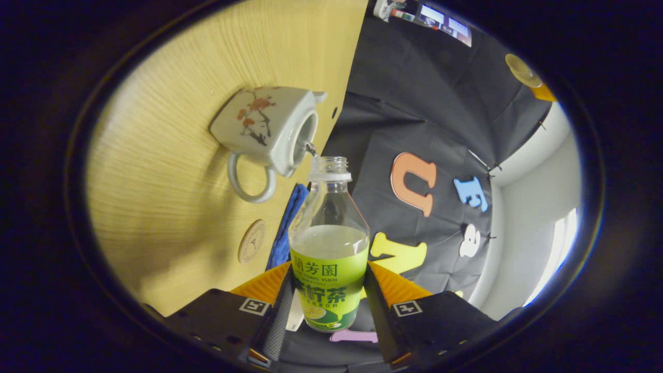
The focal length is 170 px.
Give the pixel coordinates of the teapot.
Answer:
(267, 132)

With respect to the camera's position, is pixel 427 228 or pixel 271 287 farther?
pixel 427 228

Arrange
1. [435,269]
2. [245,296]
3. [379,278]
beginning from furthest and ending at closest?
[435,269] > [379,278] > [245,296]

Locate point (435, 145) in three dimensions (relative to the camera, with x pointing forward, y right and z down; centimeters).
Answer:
(93.1, 68.7, -34.5)

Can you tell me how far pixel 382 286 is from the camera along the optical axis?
8.8 cm

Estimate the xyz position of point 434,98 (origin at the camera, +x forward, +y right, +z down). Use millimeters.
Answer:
(703, 604, -624)

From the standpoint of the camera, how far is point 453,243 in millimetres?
750

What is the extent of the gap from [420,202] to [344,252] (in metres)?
0.812

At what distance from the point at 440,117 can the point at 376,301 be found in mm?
1209

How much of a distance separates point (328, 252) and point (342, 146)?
73.8 centimetres

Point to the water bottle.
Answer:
[329,258]

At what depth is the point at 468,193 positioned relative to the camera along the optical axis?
35.35 inches

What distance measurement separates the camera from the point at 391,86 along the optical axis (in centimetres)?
74.4

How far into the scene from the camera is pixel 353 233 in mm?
105

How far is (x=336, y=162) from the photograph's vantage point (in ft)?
0.361

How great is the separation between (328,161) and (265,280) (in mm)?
104

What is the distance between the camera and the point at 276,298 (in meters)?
0.074

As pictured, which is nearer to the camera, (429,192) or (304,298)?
(304,298)

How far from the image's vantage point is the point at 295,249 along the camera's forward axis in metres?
0.103
